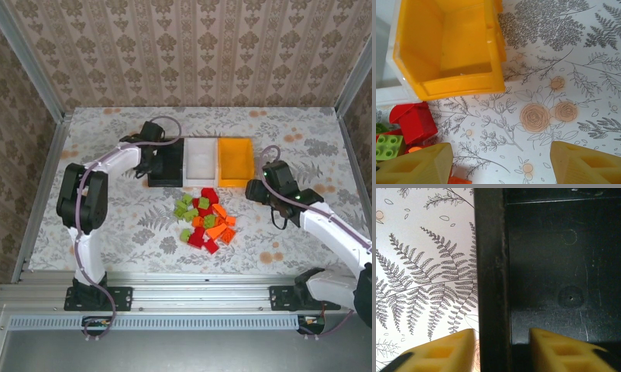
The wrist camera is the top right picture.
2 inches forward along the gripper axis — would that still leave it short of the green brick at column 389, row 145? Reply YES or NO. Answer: YES
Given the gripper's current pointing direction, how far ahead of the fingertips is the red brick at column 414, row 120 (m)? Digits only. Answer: 0.103
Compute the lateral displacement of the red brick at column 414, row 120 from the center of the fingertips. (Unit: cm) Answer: left: 12.0
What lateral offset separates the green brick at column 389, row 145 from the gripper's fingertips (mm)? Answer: left: 148
